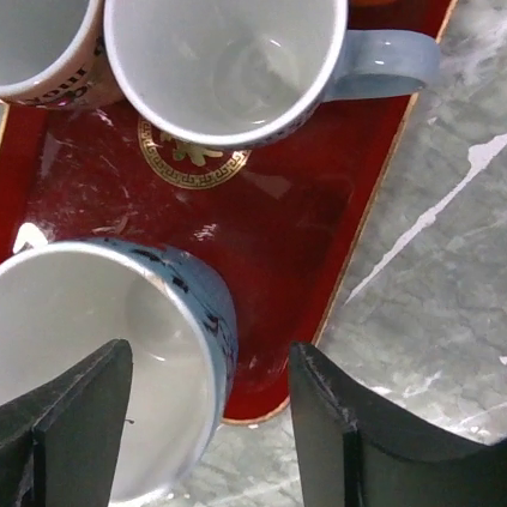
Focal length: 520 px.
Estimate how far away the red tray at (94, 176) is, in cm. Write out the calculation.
True span ≈ 16.6 cm
Edge pixels: (1, 131), (342, 269)
Apparent span = √((342 - 1)² + (269 - 131)²) = 368 px
Distance from the camera = focal length · true span / apparent span = 520 · 16.6 / 368 = 23.5 cm
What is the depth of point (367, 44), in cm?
15.7
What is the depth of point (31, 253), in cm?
14.7
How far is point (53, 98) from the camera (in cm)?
16.9
